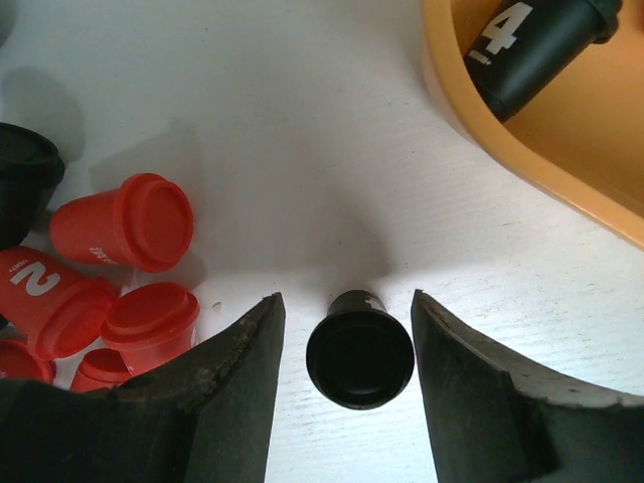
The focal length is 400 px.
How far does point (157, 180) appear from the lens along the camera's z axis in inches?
5.53

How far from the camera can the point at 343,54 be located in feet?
0.47

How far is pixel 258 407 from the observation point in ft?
0.34

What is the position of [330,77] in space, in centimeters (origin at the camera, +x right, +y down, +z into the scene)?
(0.3, -6.2, 14.7)

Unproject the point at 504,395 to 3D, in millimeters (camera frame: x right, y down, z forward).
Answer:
(32, 27, 68)

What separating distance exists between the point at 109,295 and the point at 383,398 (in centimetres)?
11.3

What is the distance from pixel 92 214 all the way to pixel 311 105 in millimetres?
88

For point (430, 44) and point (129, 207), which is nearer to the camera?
point (430, 44)

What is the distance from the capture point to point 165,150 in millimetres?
156

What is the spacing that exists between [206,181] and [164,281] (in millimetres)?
48

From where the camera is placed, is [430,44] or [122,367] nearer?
[430,44]

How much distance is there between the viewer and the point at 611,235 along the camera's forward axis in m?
0.15

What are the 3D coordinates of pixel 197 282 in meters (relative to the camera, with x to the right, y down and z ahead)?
(-0.054, 0.017, 0.168)

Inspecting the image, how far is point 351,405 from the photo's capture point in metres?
0.13

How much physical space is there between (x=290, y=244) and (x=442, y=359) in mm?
79

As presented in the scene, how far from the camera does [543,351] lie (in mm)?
167

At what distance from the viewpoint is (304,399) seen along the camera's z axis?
179mm

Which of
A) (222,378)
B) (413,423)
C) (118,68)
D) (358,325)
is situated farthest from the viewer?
(413,423)

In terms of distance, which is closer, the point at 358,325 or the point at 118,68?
the point at 358,325

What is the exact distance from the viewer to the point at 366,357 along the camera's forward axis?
129 mm

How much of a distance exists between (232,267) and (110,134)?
0.236 ft

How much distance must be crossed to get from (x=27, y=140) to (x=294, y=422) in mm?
160

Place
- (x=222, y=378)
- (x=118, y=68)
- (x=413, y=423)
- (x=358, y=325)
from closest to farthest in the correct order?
(x=222, y=378) < (x=358, y=325) < (x=118, y=68) < (x=413, y=423)
